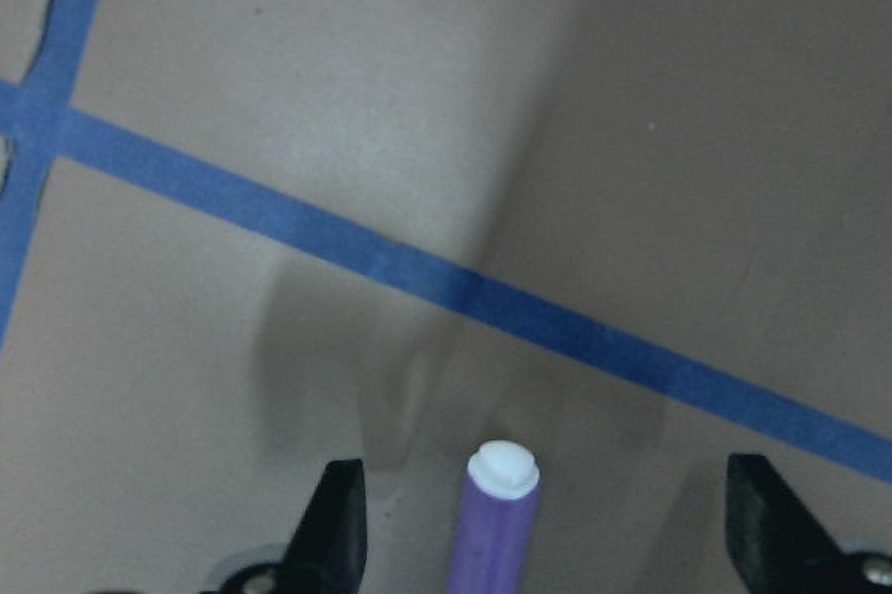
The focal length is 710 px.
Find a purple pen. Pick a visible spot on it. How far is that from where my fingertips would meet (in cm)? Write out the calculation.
Where the fingertips would meet: pixel (542, 483), depth: about 16.0 cm
Purple pen: pixel (499, 502), depth: about 15.7 cm
Forward = object depth - fingertip depth = 15.7 - 16.0 = -0.3 cm
Right of the fingertips: about -1.0 cm
Down from the fingertips: about 0.3 cm
Total distance = sqrt(forward^2 + right^2 + down^2) = sqrt((-0.3)^2 + (-1.0)^2 + 0.3^2) = 1.1 cm
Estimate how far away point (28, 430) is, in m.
0.160
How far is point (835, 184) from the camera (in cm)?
14.3
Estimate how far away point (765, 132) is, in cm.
14.0
